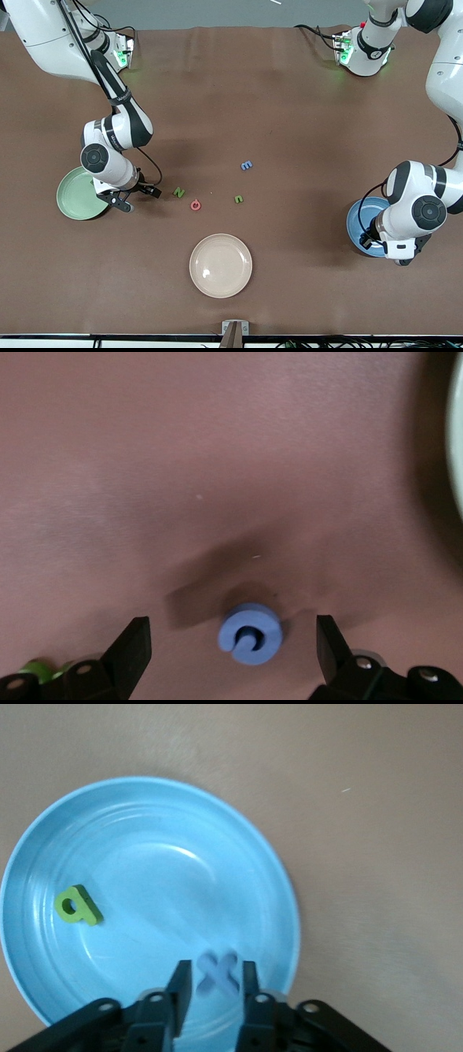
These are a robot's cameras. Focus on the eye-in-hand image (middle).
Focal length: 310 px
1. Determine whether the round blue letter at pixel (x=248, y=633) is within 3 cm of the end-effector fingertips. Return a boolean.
True
